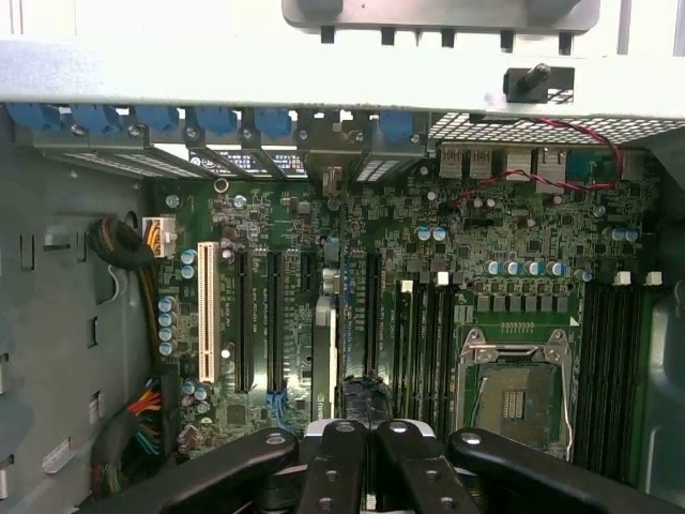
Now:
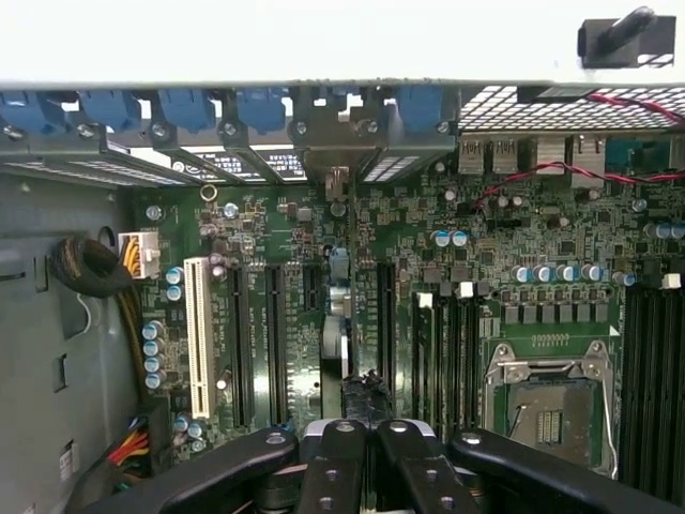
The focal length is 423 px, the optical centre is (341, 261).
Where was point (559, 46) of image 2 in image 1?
[490, 86]
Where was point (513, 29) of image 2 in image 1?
[456, 72]
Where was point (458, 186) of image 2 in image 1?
[440, 188]
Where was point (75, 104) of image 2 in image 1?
[126, 109]
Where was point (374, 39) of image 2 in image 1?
[356, 76]
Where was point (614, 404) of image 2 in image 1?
[572, 386]
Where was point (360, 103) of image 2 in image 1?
[350, 117]
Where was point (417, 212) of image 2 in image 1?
[404, 209]
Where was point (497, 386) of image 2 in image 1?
[468, 366]
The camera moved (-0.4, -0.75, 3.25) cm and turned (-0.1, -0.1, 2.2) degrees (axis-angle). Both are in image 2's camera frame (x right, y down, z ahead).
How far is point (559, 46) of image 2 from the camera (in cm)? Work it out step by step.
In image 1: (490, 86)
Lens distortion: small
Corrected for the turn = (490, 86) rotated by (0.1, 0.1, -2.2) degrees = (484, 79)
Shift in x = 484 − 559 = -75 px
Pixels from centre = 484 − 341 = 143 px
Depth = (focal length × move right − pixels from centre × move ahead) / shift = (423 × (-0.4) − 143 × 3.25) / (-75) = (-169.2 − 464.75) / (-75) = -633.95 / (-75) = 8.5 cm
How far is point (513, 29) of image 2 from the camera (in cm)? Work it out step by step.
In image 1: (456, 72)
Lens distortion: small
Corrected for the turn = (456, 72) rotated by (0.1, 0.1, -2.2) degrees = (450, 67)
Shift in x = 450 − 513 = -63 px
Pixels from centre = 450 − 341 = 109 px
Depth = (focal length × move right − pixels from centre × move ahead) / shift = (423 × (-0.4) − 109 × 3.25) / (-63) = (-169.2 − 354.25) / (-63) = -523.45 / (-63) = 8.3 cm
